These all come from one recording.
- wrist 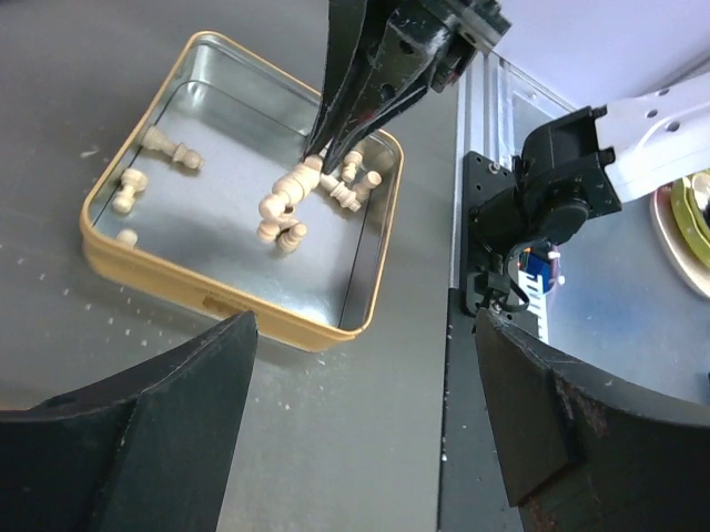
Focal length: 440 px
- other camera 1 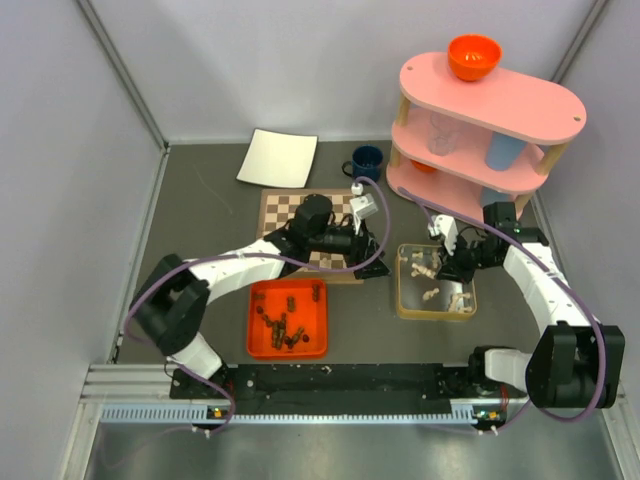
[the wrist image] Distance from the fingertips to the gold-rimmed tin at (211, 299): 151 mm.
